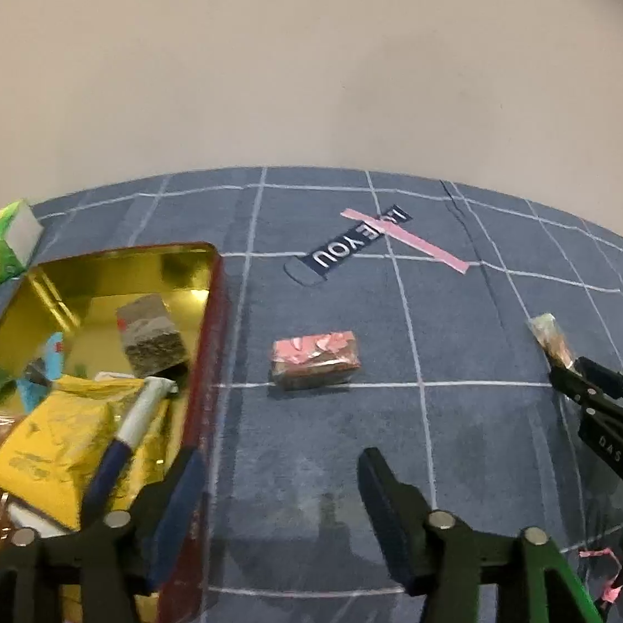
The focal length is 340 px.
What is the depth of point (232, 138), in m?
0.348
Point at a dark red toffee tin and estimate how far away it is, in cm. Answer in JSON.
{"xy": [205, 367], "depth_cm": 17.7}
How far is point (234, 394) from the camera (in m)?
0.210
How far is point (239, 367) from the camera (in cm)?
22.1
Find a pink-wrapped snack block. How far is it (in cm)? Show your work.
Pixel: (316, 359)
Opposite edges: (272, 367), (357, 355)
Size in pixels = √((357 - 272)² + (367 - 355)²) = 86 px
Real size ≈ 4.8 cm
Depth = focal length × real size / size in pixels = 340 × 4.8 / 86 = 19.0 cm
